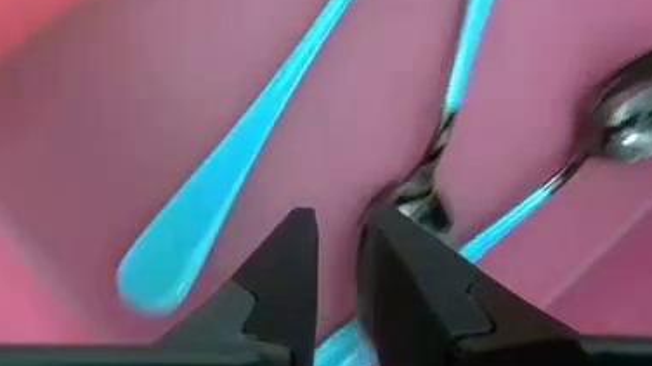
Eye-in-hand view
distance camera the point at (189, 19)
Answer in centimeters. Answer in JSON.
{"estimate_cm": 16.1}
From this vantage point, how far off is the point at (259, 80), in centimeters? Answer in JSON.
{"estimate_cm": 16.9}
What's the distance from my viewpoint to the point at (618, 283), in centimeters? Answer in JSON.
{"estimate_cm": 19.6}
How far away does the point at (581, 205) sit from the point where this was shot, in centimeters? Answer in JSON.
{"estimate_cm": 20.4}
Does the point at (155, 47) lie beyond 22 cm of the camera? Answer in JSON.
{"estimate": false}
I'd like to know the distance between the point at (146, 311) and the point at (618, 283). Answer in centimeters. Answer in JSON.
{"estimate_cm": 15.2}
